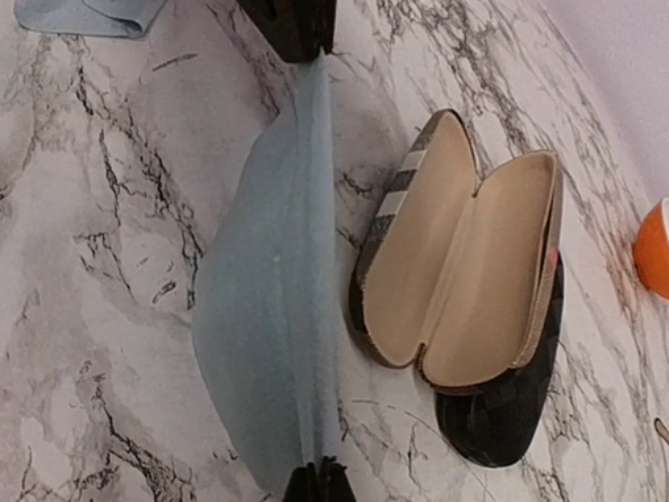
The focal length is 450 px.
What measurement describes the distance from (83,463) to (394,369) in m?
0.15

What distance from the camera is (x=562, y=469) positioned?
25.8 cm

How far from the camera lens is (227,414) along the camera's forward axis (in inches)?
6.39

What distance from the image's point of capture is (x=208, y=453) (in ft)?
0.52

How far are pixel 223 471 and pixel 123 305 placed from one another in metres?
0.08

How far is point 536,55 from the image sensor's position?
47.2cm

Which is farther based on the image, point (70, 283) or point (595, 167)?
point (595, 167)

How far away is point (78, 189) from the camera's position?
0.17 m

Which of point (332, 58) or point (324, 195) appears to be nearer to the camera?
point (324, 195)

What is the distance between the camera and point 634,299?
39.3 centimetres

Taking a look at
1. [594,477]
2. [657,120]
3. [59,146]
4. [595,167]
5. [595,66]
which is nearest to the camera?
[59,146]

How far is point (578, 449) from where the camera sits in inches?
10.77

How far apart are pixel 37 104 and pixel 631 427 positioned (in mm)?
480

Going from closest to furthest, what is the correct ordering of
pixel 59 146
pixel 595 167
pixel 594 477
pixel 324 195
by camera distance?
1. pixel 324 195
2. pixel 59 146
3. pixel 594 477
4. pixel 595 167

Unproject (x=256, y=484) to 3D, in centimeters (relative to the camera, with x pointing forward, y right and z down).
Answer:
(16.4, -3.1, 9.3)

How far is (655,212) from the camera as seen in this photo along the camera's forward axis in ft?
1.28

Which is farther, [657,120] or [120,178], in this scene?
[657,120]

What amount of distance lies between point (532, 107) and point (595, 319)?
21.0 centimetres

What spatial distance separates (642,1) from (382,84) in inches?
20.97

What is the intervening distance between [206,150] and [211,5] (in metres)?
0.11

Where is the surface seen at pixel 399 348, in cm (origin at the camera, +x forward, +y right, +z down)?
(20.1, 3.0, 4.4)

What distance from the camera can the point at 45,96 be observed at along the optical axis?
17.2 cm

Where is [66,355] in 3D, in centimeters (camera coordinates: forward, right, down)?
(14.5, -9.9, 3.9)
